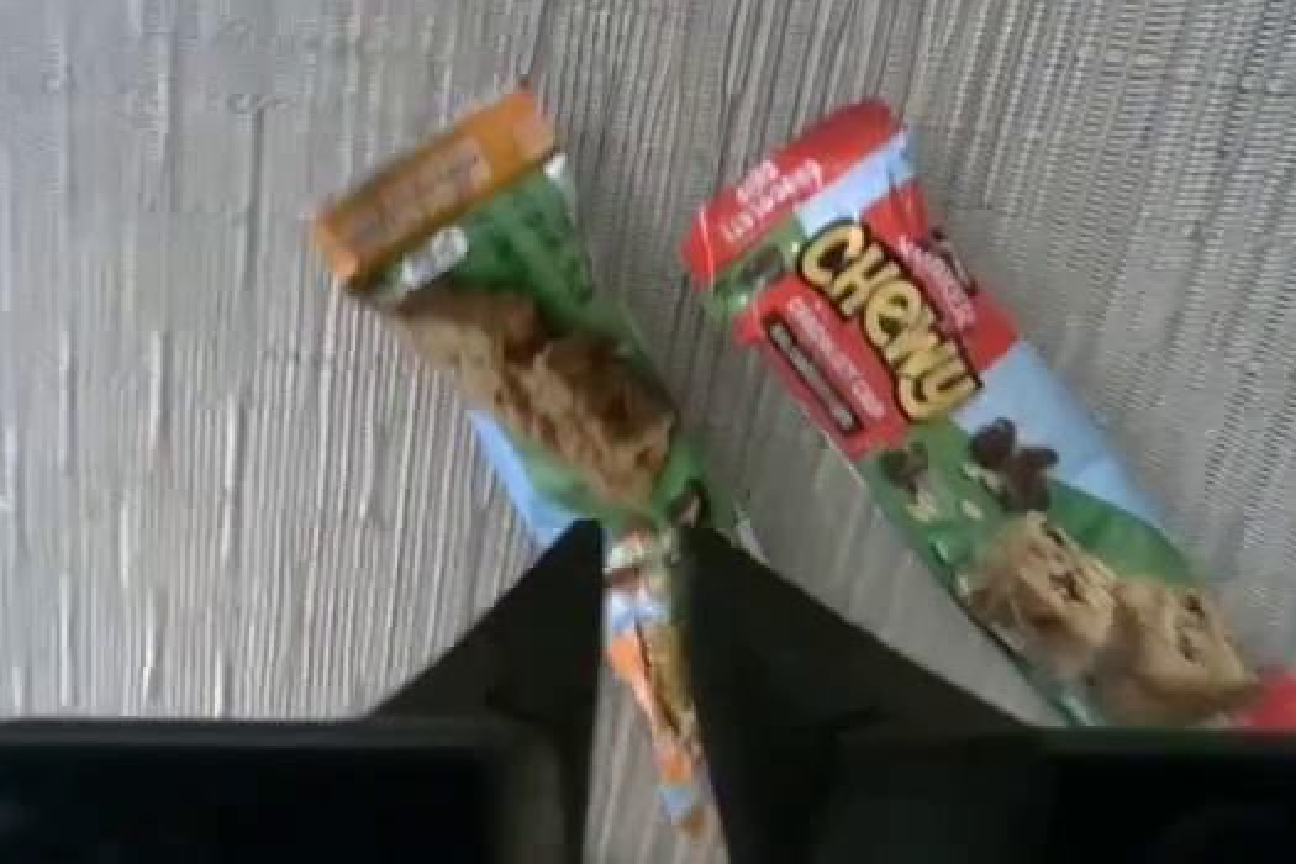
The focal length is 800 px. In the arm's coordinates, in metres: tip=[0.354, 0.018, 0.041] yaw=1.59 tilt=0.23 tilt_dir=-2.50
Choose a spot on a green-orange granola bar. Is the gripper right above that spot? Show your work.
Green-orange granola bar: at (522, 346)
Where the gripper would land: (657, 531)
Error right in the image ≈ -0.020 m
Error up in the image ≈ 0.028 m
Image right, in the arm's axes = (cos(yaw), sin(yaw)) = (cos(1.59), sin(1.59)) = (-0.019, 1.000)
Image up, in the arm's axes = (-sin(yaw), cos(yaw)) = (-1.000, -0.019)
Move = error right × image right + error up × image up = -0.020 × (-0.019, 1.000) + 0.028 × (-1.000, -0.019) = (-0.028, -0.021) m
Target = tip + move = (0.354, 0.018) + (-0.028, -0.021) = (0.326, -0.003) m
Length of the move = √((-0.028)² + (-0.021)²) = 0.035 m
Lined up (within 0.02 m)? 0.035 ≥ 0.02, so no
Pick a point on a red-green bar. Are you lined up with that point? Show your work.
Red-green bar: at (944, 445)
Where the gripper would land: (657, 531)
Error right in the image ≈ 0.044 m
Error up in the image ≈ 0.013 m
Image right, in the arm's axes = (cos(yaw), sin(yaw)) = (cos(1.59), sin(1.59)) = (-0.019, 1.000)
Image up, in the arm's axes = (-sin(yaw), cos(yaw)) = (-1.000, -0.019)
Move = error right × image right + error up × image up = 0.044 × (-0.019, 1.000) + 0.013 × (-1.000, -0.019) = (-0.014, 0.044) m
Target = tip + move = (0.354, 0.018) + (-0.014, 0.044) = (0.340, 0.062) m
Length of the move = √((-0.014)² + 0.044²) = 0.046 m
Lined up (within 0.02 m)? 0.046 ≥ 0.02, so no
